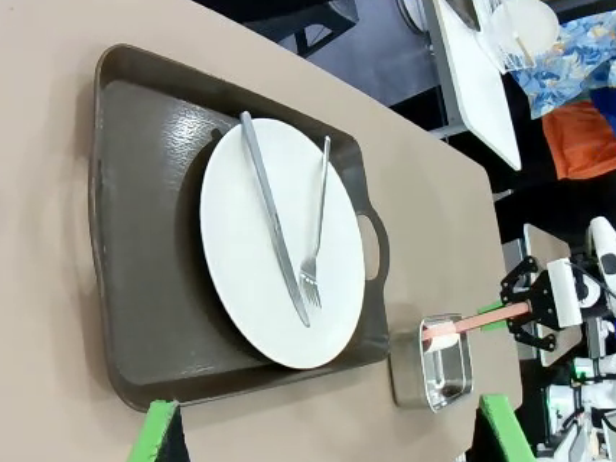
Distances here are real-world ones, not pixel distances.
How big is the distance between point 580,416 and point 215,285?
2137 millimetres

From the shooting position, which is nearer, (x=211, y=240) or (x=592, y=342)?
(x=211, y=240)

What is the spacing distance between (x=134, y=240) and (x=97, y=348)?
91 millimetres

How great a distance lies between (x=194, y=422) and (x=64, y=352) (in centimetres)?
12.7

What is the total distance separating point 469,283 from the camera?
3.207ft

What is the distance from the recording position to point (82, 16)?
0.39 metres

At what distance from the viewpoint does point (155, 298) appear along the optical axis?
401mm

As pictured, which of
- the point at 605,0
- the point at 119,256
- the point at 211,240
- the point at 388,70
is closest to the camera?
the point at 119,256

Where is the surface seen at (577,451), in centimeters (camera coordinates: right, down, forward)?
(131.0, 105.2, 215.1)

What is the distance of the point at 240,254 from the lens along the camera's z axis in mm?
468

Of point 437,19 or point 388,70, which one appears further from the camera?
point 388,70

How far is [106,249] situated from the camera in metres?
0.37

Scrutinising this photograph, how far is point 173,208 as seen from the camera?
436mm

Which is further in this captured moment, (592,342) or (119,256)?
(592,342)

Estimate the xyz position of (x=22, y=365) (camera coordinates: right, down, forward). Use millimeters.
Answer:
(-187, 85, 300)

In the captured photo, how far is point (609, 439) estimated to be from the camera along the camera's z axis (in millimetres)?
2454

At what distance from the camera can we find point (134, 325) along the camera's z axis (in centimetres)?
37.9

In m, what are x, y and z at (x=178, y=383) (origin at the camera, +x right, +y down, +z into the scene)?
(-0.104, 0.120, 0.396)

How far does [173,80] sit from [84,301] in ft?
0.68

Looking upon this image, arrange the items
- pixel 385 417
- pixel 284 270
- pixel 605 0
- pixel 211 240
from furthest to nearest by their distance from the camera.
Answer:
pixel 605 0
pixel 385 417
pixel 284 270
pixel 211 240

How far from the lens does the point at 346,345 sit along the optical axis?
23.54 inches

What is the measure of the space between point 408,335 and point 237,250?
0.956 ft

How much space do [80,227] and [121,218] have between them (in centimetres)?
3.9
